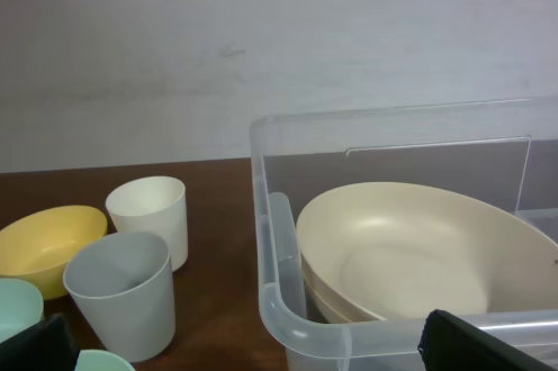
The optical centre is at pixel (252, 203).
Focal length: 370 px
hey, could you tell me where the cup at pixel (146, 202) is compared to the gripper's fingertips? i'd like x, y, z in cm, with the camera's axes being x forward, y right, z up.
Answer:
[28.2, -10.8, 3.4]
